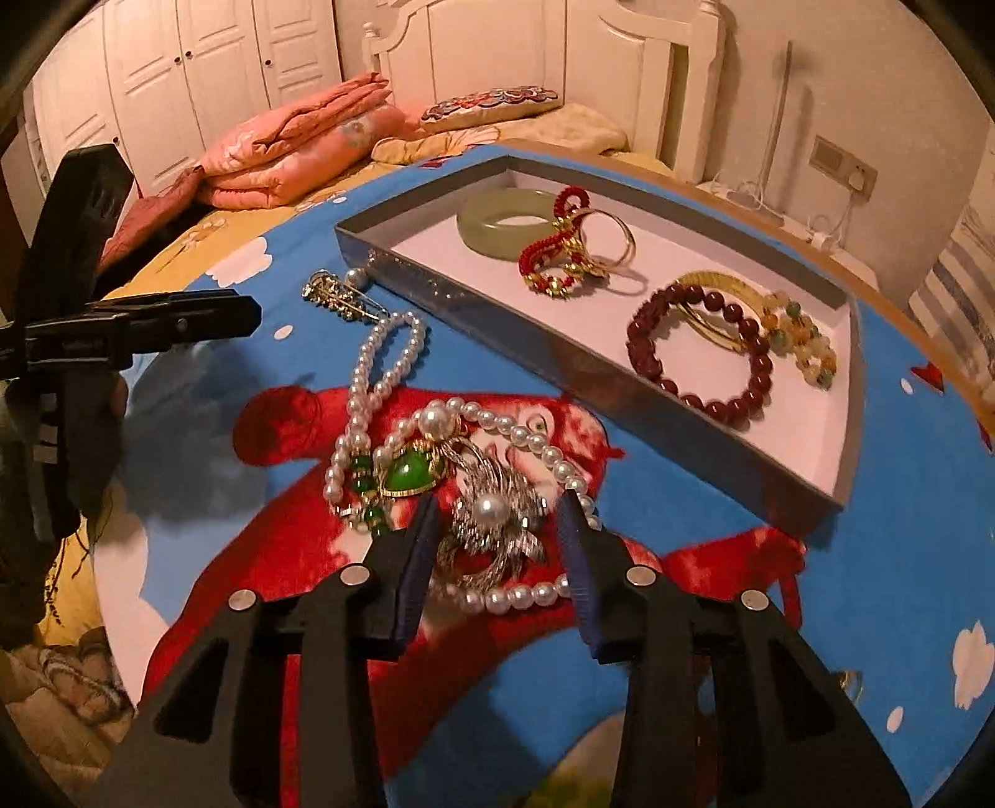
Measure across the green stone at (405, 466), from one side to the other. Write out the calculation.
Actual span ≈ 1.5 cm
Edge pixels: (404, 451), (409, 491)
Span in the image = √((409 - 404)² + (491 - 451)²) = 40 px
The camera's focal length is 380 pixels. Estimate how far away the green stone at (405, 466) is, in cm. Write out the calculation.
Distance from the camera = focal length · actual span / span in the image = 380 · 1.5 / 40 = 14.2 cm
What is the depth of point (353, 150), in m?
0.846
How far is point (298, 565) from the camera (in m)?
0.117
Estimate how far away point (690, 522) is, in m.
0.123
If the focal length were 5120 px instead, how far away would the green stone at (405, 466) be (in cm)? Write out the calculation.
Distance from the camera = focal length · actual span / span in the image = 5120 · 1.5 / 40 = 192.0 cm
